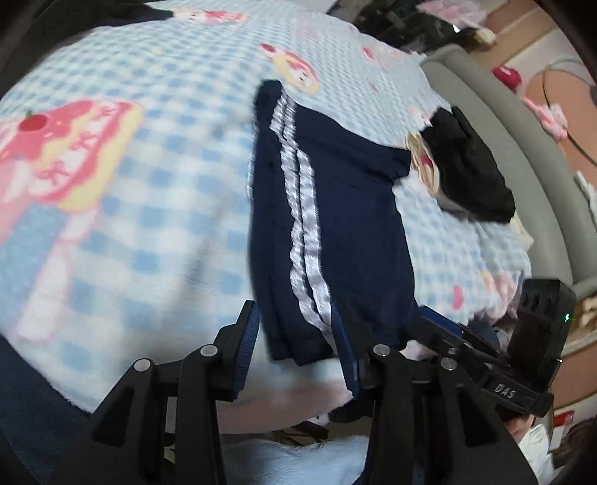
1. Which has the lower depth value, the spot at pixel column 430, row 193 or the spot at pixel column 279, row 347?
the spot at pixel column 279, row 347
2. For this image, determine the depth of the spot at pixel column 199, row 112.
15.4 centimeters
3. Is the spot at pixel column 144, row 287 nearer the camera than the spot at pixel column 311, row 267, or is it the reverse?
the spot at pixel column 144, row 287
